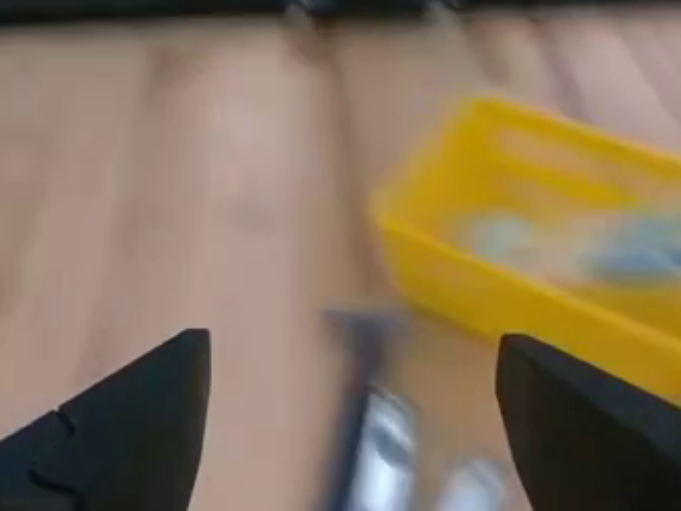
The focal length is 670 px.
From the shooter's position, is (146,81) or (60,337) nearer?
(60,337)

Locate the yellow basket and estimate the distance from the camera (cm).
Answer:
(577, 267), 29.2 cm

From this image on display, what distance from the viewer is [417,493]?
0.261m

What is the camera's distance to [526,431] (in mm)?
96

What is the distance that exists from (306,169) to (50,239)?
0.149 m

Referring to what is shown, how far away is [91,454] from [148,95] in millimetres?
415

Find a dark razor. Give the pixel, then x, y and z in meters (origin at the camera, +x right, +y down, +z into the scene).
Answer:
(351, 434), at (0.004, 0.073, 0.274)

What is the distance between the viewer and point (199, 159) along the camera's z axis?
398mm

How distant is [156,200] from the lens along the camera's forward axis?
372 millimetres

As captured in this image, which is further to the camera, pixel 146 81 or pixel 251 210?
pixel 146 81

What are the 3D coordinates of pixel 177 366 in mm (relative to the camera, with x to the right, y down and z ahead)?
(-22, 15, 89)

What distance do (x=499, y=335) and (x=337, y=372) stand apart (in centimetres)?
7.4

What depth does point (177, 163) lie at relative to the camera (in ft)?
1.294

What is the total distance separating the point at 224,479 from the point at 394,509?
2.64 inches

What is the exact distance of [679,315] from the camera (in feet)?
0.969

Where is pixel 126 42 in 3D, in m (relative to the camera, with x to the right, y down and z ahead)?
(-0.163, -0.162, 0.494)

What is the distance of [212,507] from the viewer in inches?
10.00

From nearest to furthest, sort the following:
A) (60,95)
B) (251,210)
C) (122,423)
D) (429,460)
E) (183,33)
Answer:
(122,423) < (429,460) < (251,210) < (60,95) < (183,33)

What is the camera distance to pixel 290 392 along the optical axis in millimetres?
290
